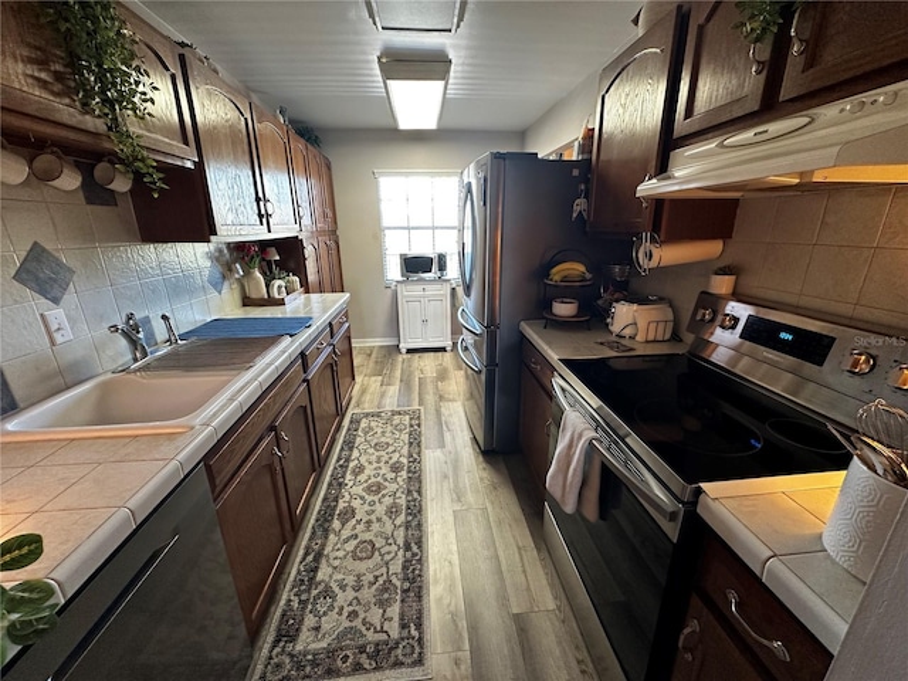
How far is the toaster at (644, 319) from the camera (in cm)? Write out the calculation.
Edge pixels: (606, 320), (674, 320)
Physical size ≈ 30.6 cm
Size in the image = 674 − 606 = 68 px
Focal length ≈ 370 px
Distance from the camera = focal length × physical size / size in the image = 370 × 30.6 / 68 = 166.5 cm
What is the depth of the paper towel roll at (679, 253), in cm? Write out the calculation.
Edge pixels: (635, 256), (723, 250)
Physical size ≈ 34.6 cm
Size in the image = √((723 − 635)² + (256 − 250)²) = 88 px
Distance from the camera = focal length × physical size / size in the image = 370 × 34.6 / 88 = 145.5 cm
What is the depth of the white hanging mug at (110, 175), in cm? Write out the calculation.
Edge pixels: (94, 167), (131, 187)
Physical size ≈ 14.7 cm
Size in the image = √((131 − 94)² + (187 − 167)²) = 42 px
Distance from the camera = focal length × physical size / size in the image = 370 × 14.7 / 42 = 129.5 cm
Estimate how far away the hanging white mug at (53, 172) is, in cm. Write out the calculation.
Edge pixels: (33, 158), (81, 183)
Physical size ≈ 16.3 cm
Size in the image = √((81 − 33)² + (183 − 158)²) = 54 px
Distance from the camera = focal length × physical size / size in the image = 370 × 16.3 / 54 = 111.7 cm
